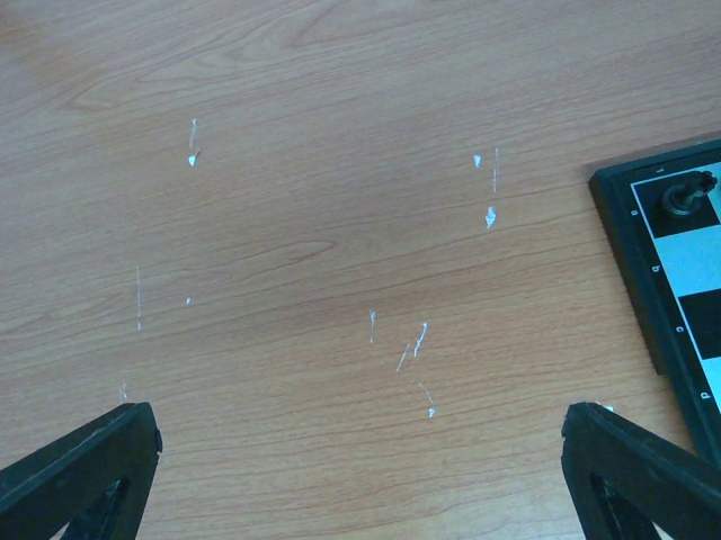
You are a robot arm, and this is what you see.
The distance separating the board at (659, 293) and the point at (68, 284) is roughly 15.1 in.
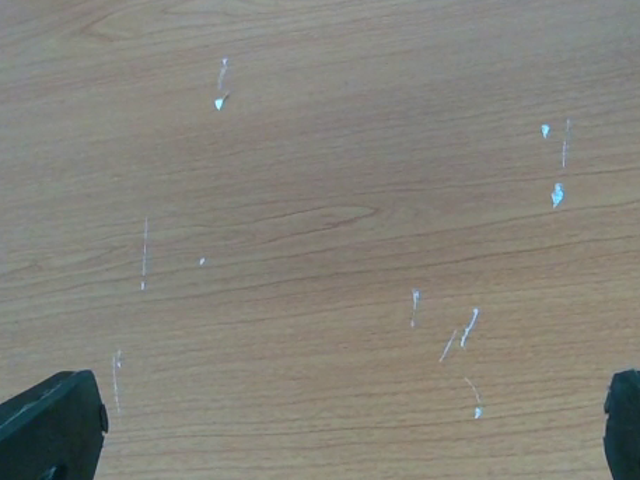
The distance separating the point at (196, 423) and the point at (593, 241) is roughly 9.1 in.
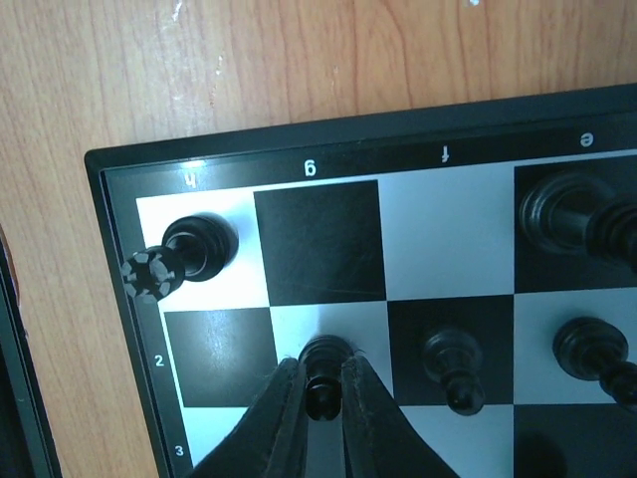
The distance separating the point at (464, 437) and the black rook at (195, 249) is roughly 3.5 in.
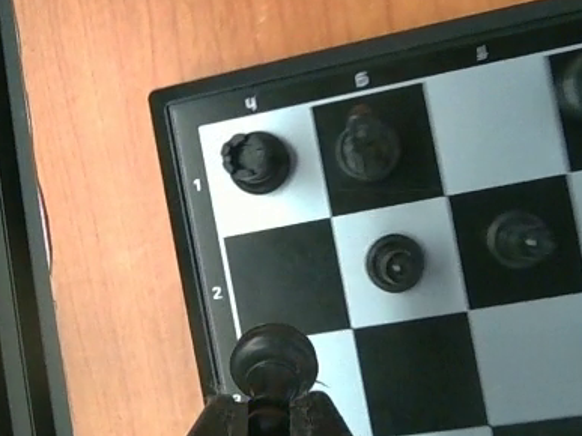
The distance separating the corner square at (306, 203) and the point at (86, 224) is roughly 3.0 in.
